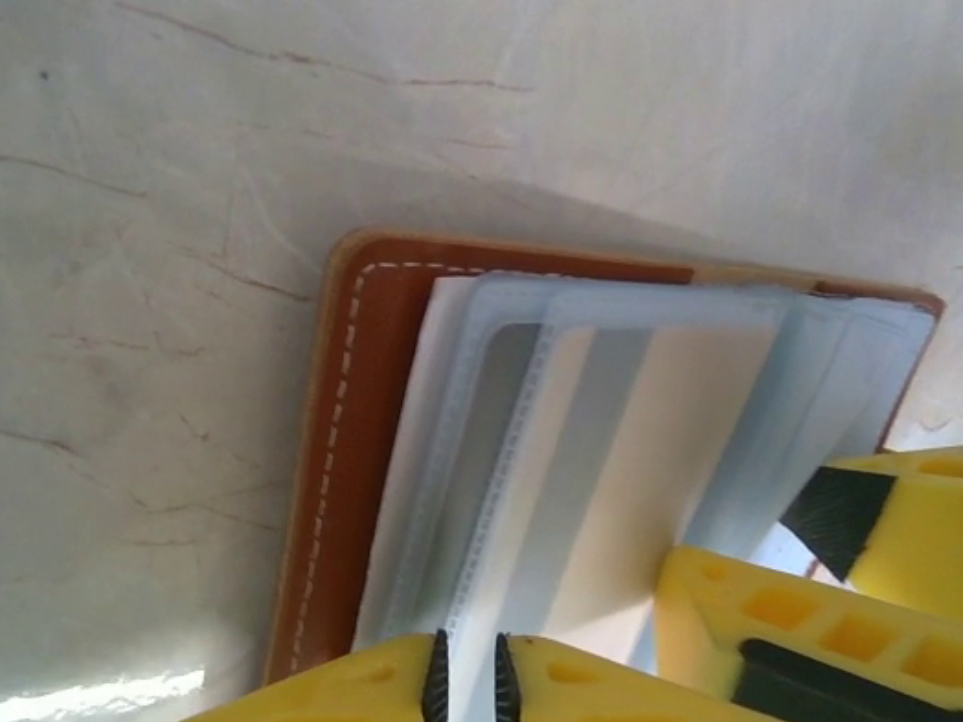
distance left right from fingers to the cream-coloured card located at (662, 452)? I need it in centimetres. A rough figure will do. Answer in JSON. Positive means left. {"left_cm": -3}
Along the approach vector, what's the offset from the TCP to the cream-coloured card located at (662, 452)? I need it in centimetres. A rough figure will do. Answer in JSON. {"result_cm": 3}
